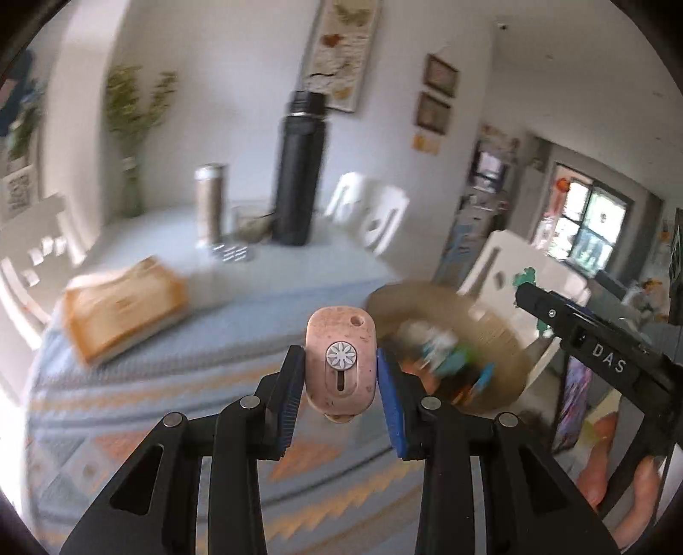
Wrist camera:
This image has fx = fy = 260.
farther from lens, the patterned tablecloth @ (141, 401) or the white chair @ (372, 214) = white chair
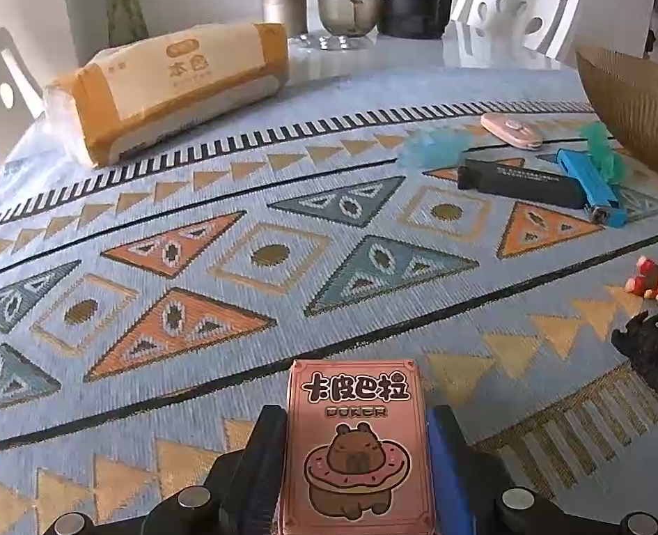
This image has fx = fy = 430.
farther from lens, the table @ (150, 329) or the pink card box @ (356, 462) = table
